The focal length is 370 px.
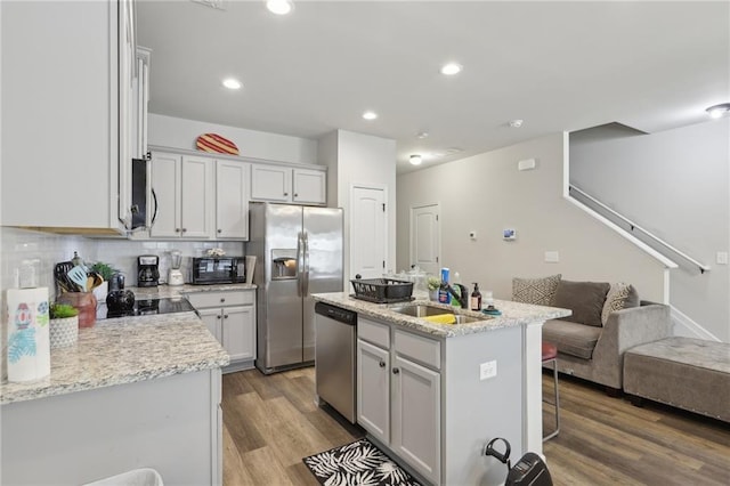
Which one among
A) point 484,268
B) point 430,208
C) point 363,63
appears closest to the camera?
point 363,63

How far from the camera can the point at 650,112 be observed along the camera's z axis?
390 cm

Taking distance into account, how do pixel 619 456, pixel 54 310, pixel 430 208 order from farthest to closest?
pixel 430 208, pixel 619 456, pixel 54 310

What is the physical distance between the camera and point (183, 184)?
3.87m

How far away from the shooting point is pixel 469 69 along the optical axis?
2924 mm

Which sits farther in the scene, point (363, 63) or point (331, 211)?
point (331, 211)

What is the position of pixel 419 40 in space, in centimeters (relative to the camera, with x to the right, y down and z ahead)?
(36, -136, 251)

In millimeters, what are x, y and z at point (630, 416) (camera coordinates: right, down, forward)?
(2054, 1347, 2891)

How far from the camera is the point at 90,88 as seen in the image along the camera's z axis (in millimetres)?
1129

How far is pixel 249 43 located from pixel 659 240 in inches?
197

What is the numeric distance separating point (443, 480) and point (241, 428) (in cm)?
156

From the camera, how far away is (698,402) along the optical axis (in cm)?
276

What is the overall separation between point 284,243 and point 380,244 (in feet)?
4.44

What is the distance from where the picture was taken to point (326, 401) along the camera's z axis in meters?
2.96

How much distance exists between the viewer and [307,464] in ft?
7.47

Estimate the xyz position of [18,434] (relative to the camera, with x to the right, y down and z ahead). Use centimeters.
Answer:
(-100, 55, 108)

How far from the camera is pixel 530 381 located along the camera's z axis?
217cm

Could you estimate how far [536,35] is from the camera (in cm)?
246

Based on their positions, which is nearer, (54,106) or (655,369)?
(54,106)

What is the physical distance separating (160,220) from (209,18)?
2.19m

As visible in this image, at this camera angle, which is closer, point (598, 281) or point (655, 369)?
point (655, 369)

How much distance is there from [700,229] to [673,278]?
64cm

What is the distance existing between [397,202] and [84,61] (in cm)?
650
